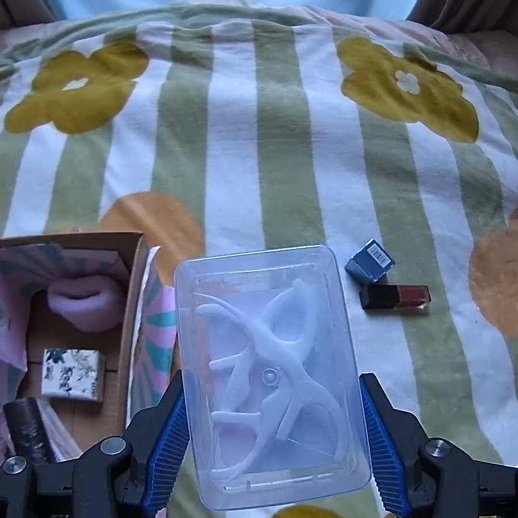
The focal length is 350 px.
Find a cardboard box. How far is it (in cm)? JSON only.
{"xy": [91, 422], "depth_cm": 28.7}
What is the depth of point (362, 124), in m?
0.436
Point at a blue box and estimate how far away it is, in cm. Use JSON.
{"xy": [373, 262], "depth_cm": 37.0}
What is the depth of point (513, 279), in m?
0.408
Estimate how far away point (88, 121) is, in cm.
40.9
